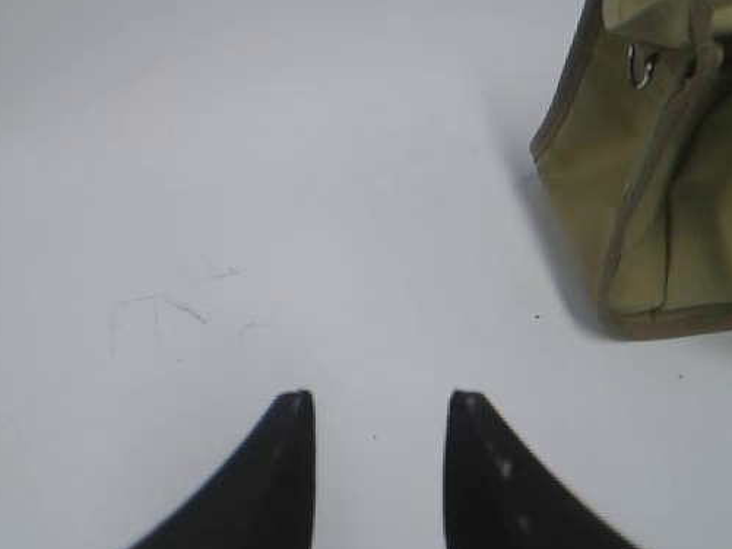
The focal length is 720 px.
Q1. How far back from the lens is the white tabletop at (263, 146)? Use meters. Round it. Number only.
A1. 0.55

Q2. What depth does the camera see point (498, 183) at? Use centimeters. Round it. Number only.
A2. 51

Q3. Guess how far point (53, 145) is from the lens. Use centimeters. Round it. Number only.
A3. 56

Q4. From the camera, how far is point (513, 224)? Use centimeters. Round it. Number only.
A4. 49

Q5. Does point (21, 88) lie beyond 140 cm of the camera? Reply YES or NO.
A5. NO

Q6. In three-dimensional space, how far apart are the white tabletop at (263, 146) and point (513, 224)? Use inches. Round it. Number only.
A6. 8

